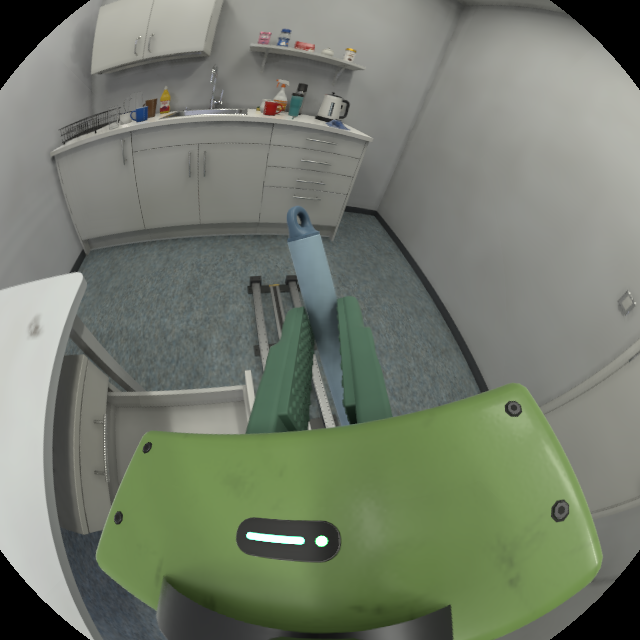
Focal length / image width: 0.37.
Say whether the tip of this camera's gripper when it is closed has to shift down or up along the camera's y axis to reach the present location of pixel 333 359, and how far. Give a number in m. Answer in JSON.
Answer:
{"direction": "down", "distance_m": 0.031}

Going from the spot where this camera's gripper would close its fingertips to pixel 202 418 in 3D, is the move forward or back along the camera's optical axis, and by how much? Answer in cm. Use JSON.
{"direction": "forward", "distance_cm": 48.7}

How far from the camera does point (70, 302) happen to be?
283 millimetres

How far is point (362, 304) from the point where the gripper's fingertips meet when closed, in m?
1.42

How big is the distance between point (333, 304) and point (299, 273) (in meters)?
0.02

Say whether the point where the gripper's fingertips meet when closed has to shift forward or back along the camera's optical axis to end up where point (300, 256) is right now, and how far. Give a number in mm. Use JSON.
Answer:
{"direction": "back", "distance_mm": 33}

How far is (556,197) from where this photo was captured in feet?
2.29

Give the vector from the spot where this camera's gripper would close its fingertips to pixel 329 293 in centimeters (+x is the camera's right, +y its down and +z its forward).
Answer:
(0.2, -0.5, -2.4)

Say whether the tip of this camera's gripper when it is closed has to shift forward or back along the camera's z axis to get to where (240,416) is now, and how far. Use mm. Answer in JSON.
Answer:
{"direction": "forward", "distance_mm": 526}

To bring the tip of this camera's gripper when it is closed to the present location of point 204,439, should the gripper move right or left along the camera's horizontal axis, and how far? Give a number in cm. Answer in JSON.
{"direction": "left", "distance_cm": 3.3}

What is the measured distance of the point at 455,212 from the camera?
1438 millimetres

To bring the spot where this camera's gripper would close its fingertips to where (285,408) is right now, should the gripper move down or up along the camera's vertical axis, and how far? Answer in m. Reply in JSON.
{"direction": "down", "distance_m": 0.037}

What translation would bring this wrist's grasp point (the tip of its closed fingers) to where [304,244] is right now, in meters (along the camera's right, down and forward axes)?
(-0.011, -0.027, -0.036)

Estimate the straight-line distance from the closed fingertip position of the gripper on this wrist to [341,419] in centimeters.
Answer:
8.0

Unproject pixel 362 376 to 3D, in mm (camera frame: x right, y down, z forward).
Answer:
(14, 18, 73)

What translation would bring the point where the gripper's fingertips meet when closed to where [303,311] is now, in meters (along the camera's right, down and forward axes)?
(-0.012, 0.004, -0.022)

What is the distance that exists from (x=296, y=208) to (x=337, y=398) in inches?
4.51

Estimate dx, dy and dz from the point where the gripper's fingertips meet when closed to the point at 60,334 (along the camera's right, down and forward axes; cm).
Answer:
(-47.6, 3.5, 9.9)

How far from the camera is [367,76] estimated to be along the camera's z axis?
3.779ft
